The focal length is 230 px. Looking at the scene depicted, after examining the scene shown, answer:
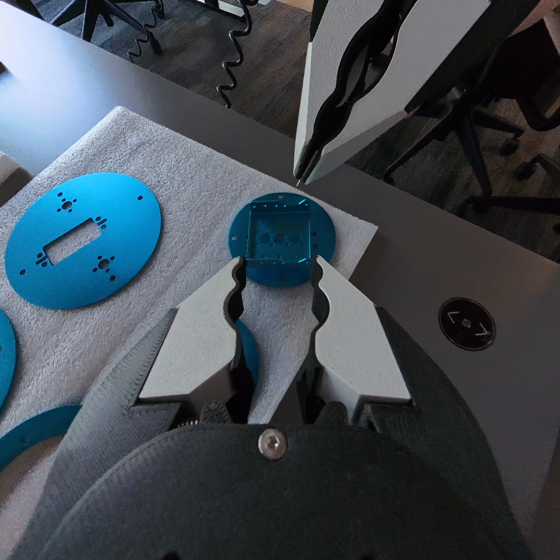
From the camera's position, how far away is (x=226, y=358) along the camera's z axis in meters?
0.073

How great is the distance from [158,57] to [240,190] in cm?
189.2

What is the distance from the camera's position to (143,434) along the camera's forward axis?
0.182 ft

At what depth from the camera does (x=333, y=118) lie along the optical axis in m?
0.144

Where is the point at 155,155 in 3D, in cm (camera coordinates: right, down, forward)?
(-11.2, -11.2, 21.1)

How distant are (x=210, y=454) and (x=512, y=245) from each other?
23.1cm

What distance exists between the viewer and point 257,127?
223 mm

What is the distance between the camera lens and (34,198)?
19.9 centimetres

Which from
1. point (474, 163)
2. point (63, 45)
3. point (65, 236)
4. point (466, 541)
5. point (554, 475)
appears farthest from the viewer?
point (474, 163)

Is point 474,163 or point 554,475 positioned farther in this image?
point 474,163

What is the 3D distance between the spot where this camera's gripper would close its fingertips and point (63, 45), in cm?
39.2

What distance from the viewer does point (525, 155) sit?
42.13 inches

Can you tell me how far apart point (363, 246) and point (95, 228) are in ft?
0.685

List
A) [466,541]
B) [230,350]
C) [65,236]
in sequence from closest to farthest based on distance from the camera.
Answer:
[466,541]
[230,350]
[65,236]

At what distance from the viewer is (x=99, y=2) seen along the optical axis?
1.303 metres

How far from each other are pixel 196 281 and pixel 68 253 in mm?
105

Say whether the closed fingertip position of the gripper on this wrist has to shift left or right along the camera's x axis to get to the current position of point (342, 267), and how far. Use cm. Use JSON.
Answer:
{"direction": "right", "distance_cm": 4.5}

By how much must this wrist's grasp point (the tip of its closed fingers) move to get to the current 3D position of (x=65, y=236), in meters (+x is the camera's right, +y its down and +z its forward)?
(-0.168, -0.020, 0.032)

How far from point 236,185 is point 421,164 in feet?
3.959

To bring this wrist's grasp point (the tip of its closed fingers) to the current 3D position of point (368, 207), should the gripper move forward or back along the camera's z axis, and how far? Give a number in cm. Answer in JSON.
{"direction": "forward", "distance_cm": 3.5}

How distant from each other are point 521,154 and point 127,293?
1.620 meters

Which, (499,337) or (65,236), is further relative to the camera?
(65,236)

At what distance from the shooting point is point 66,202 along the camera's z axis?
195mm

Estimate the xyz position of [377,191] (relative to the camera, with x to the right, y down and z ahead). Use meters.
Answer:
(0.080, -0.072, 0.192)

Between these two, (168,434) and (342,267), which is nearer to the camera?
(168,434)

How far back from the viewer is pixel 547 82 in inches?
26.85

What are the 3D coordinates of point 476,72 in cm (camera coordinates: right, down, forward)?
(56.2, -59.6, 67.3)
